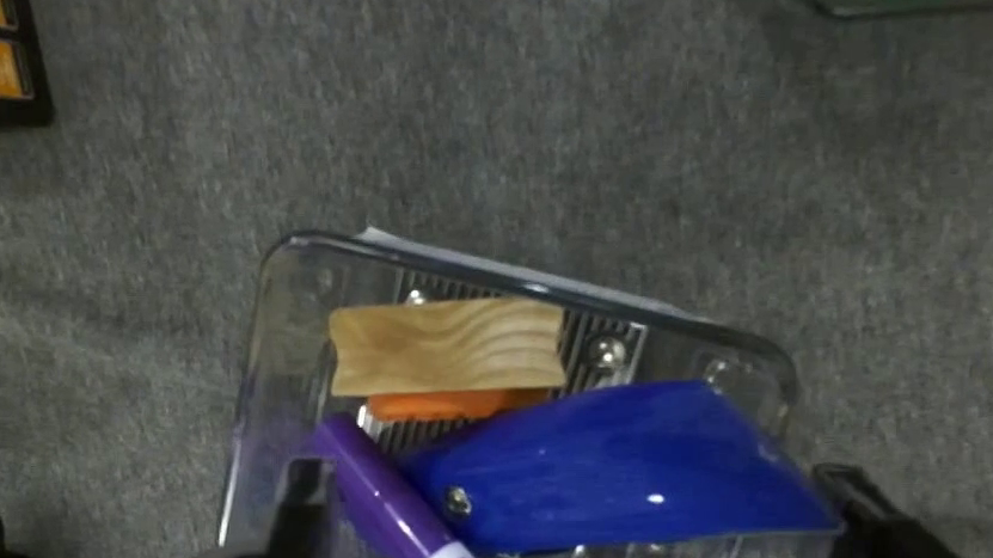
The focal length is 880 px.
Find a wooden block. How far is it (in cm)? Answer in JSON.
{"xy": [447, 344], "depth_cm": 19.2}
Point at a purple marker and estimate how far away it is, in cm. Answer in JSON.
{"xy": [394, 520], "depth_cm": 20.2}
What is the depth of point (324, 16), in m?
0.22
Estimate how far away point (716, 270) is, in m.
0.23
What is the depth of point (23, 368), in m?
0.27
